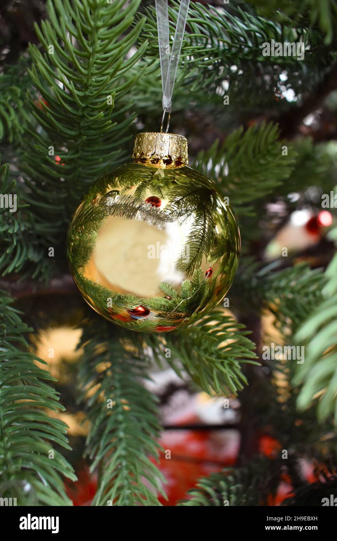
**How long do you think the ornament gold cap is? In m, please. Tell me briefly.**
Roughly 0.019 meters.

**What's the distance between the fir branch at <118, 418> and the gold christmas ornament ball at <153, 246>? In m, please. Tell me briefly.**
About 0.079 meters.

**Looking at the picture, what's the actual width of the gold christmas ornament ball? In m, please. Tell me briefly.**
0.059 meters or so.

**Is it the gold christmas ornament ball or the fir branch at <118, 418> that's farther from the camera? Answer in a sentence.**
The fir branch is the farther one.

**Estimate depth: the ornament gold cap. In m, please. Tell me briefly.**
About 0.212 meters.

